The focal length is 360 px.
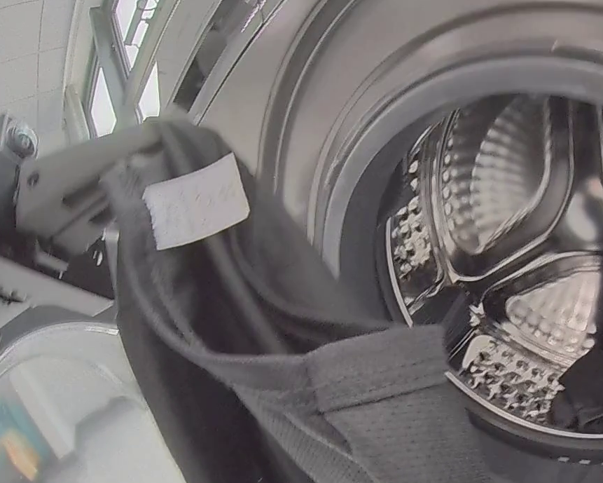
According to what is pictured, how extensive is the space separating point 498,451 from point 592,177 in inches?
12.71

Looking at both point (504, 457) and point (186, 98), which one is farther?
point (186, 98)

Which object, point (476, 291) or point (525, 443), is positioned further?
point (476, 291)

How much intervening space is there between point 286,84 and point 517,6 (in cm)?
16.1

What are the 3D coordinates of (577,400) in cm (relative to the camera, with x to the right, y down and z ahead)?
(23.9, 14.2, 23.8)

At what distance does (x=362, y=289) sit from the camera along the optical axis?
1.016 feet

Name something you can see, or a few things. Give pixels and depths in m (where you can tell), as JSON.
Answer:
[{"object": "white tag", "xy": [195, 203]}, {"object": "drum", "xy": [582, 225], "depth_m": 0.352}]

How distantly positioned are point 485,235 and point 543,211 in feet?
0.344

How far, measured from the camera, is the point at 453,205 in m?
0.509

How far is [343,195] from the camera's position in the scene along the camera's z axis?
0.246 m

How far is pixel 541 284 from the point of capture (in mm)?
434

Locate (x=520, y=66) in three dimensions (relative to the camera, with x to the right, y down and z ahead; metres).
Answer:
(0.087, -0.080, 0.132)

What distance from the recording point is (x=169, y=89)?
37.5cm

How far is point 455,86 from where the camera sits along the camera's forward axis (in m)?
0.159

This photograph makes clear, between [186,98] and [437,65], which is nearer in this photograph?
[437,65]

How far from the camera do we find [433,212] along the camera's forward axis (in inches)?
21.15

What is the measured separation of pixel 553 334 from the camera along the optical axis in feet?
1.414

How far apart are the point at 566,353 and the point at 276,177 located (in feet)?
1.546
